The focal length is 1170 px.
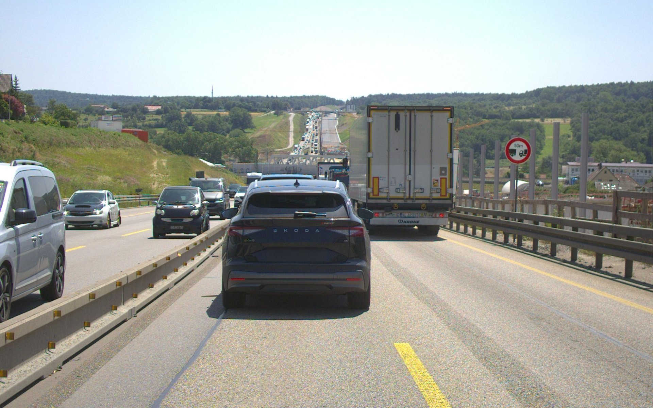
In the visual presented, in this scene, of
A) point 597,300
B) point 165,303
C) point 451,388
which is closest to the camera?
point 451,388

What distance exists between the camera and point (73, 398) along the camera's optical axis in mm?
8268

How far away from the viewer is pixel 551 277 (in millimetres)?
20196

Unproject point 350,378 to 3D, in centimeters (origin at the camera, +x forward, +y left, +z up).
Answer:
(924, -21, -141)

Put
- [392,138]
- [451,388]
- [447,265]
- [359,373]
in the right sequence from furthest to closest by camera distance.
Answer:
[392,138] > [447,265] > [359,373] > [451,388]

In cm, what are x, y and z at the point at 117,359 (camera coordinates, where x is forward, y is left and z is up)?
(1022, 181, -139)

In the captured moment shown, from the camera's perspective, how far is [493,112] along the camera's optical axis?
3446 cm

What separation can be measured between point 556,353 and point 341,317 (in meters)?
3.45

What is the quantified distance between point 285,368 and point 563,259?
1635 cm

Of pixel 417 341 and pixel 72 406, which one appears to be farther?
pixel 417 341

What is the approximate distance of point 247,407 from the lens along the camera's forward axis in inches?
314

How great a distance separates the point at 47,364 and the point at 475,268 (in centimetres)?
1403

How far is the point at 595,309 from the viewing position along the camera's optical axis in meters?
14.9

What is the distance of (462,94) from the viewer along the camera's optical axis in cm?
3465

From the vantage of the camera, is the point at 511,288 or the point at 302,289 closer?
the point at 302,289

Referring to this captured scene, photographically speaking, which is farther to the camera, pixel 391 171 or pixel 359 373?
pixel 391 171

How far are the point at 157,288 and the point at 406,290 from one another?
3.91 meters

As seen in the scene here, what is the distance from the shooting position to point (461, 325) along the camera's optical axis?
13.0m

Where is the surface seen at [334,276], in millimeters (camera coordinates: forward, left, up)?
(13160, -112, -860)

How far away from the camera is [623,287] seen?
18.5m

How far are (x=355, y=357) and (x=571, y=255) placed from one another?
16.5m

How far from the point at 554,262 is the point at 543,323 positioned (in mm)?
11049

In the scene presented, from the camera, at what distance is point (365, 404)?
8.11 metres
